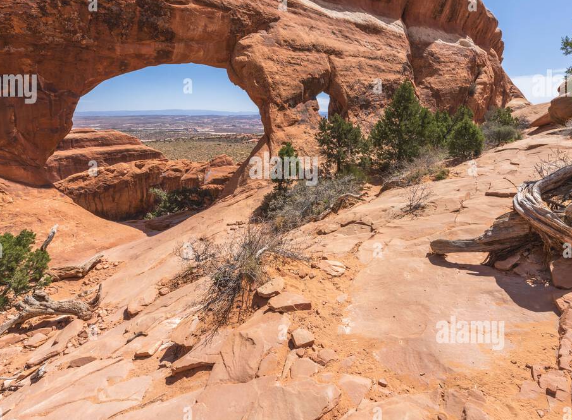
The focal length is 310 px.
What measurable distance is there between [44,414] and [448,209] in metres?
7.18

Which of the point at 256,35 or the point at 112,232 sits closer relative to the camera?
the point at 112,232

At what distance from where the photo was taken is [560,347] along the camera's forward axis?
9.23ft

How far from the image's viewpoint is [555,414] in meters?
2.22

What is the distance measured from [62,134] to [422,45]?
2660 cm

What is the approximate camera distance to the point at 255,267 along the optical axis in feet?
13.6

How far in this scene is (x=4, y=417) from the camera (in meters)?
3.22

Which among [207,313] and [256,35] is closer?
[207,313]

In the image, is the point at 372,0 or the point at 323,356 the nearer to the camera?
the point at 323,356

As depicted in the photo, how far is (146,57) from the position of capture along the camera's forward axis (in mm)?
14577

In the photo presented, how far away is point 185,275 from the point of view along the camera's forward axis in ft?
19.9

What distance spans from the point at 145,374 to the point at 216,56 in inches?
667

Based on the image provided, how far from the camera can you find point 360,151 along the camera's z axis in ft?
46.6

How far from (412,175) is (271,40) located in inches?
456

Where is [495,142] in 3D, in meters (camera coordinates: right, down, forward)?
(14.69, -4.83, 21.42)

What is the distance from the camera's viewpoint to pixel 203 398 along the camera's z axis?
101 inches

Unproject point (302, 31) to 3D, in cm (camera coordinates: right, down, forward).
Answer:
(96, -1081, 1800)

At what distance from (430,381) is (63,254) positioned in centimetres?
1293

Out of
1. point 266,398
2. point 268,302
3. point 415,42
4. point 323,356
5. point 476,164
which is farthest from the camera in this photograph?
point 415,42

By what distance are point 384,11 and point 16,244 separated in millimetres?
26789

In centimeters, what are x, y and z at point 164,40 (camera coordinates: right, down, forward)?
(-592, -830, 1444)

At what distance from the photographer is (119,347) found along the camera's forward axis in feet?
13.6

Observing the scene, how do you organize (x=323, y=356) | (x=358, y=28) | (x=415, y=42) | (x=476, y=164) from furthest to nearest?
(x=415, y=42)
(x=358, y=28)
(x=476, y=164)
(x=323, y=356)
